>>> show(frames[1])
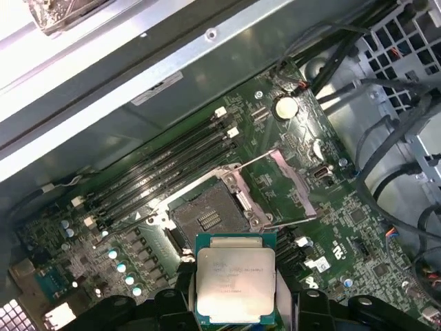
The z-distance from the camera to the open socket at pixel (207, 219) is 0.257 metres.
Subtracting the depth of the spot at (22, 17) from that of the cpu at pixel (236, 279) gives -0.125 metres.
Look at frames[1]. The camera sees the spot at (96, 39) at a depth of 0.271 metres.
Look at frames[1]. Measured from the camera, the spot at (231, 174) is 0.249 metres away.
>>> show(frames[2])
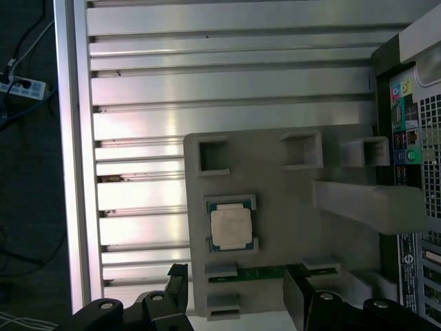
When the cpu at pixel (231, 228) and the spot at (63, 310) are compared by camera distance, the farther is the spot at (63, 310).
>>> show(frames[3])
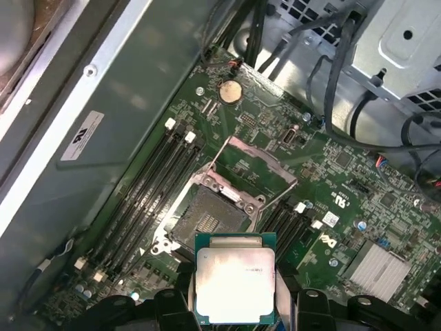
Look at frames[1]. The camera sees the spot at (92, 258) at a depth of 0.259 metres.
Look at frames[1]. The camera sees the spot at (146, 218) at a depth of 0.254 metres.
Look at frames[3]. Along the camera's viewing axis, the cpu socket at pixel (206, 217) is 0.255 metres out.
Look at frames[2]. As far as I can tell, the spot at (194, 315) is 0.311 metres from the camera.
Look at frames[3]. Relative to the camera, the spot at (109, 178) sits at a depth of 0.229 metres.
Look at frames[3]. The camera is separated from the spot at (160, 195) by 0.256 metres.
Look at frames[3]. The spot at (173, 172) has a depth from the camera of 0.254 metres.
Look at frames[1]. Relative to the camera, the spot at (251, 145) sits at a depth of 0.256 metres.
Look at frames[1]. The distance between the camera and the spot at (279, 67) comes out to 0.229 metres.
